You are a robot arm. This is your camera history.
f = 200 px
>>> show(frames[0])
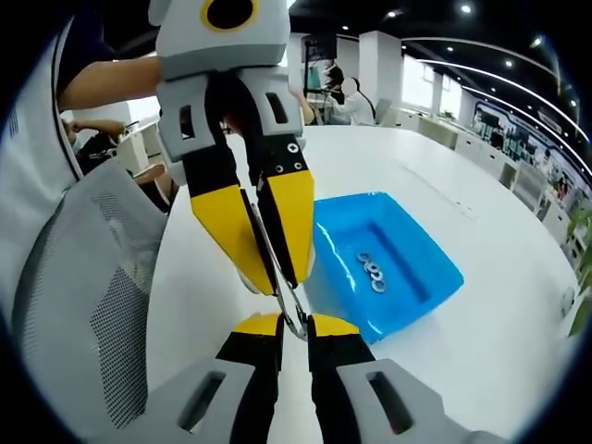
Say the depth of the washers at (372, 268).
22 centimeters.
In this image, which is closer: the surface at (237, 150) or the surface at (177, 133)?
The surface at (177, 133).
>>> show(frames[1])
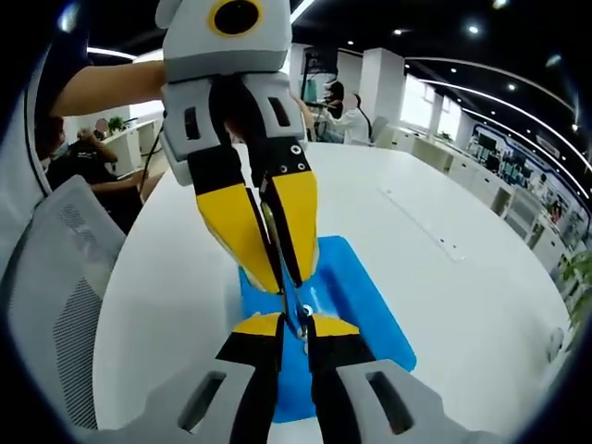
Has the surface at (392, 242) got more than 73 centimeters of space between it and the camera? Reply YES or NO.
NO.
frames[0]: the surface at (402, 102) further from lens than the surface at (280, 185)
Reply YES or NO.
YES.
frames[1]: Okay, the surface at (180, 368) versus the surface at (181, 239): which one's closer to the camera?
The surface at (180, 368).
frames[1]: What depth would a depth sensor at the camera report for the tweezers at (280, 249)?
9 centimeters.
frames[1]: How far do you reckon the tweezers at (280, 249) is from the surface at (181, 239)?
26 centimeters.
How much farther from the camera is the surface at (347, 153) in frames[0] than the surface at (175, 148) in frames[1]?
46 centimeters.
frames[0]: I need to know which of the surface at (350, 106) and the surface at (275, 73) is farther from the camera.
The surface at (350, 106).
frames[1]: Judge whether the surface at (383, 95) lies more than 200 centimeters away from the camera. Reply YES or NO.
YES.
